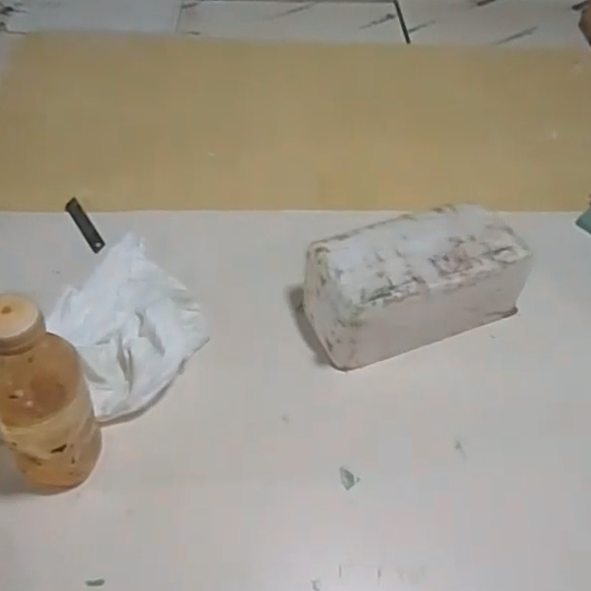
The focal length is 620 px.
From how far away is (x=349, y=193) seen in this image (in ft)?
2.751

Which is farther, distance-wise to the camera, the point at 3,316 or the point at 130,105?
the point at 130,105

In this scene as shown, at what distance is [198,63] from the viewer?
901 millimetres

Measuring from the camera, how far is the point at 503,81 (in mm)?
1011

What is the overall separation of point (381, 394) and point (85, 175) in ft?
1.577

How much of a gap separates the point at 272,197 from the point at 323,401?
0.305 meters

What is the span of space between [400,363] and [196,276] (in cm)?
24.4

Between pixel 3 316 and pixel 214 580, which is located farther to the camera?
pixel 214 580

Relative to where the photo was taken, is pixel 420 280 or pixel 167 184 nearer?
pixel 420 280

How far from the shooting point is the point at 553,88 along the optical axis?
101.1 cm

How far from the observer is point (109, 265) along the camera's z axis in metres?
0.698

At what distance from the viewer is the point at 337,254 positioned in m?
0.614

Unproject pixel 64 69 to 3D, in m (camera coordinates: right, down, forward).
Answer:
(-0.326, -0.320, 0.882)

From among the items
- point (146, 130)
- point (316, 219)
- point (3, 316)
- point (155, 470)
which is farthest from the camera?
point (146, 130)

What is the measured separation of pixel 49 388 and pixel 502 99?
2.739 feet

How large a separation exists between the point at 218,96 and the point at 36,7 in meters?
0.467

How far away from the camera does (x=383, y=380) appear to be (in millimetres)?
641

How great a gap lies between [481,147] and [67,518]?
0.732 meters

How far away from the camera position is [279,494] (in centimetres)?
56.0

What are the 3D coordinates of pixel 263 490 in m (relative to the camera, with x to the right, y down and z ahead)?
(-0.029, 0.176, 0.563)

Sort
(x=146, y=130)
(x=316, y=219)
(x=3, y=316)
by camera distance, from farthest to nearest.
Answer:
1. (x=146, y=130)
2. (x=316, y=219)
3. (x=3, y=316)

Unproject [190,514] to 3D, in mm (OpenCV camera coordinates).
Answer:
(-93, 193, 551)

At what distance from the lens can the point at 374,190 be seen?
848mm
